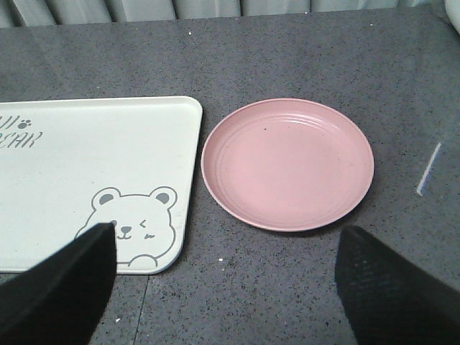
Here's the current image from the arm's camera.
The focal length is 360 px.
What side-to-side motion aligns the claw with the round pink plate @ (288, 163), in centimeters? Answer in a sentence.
The left/right displacement of the round pink plate @ (288, 163) relative to the tool tip is 7.7 cm right.

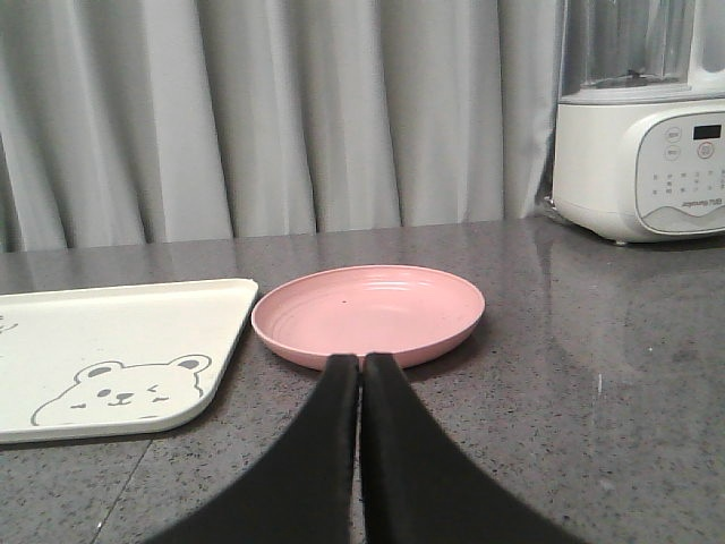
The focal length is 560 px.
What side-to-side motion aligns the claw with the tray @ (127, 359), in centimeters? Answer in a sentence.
The left/right displacement of the tray @ (127, 359) relative to the tool tip is 19.0 cm left.

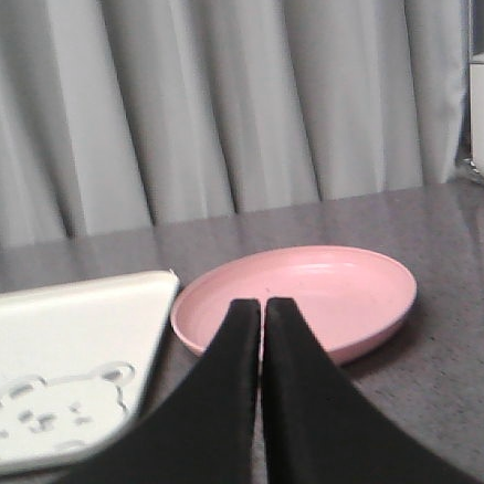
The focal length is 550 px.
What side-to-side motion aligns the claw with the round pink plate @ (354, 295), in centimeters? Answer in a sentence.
The left/right displacement of the round pink plate @ (354, 295) relative to the tool tip is 8.3 cm right.

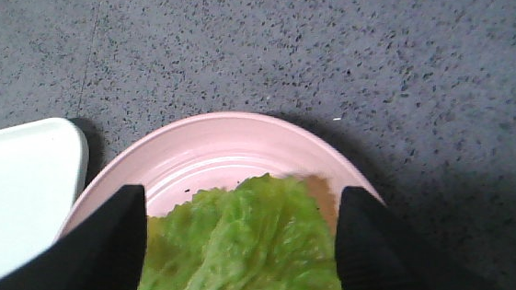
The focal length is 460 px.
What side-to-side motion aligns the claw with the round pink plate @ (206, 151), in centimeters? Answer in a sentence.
The left/right displacement of the round pink plate @ (206, 151) relative to the tool tip is 1.9 cm left.

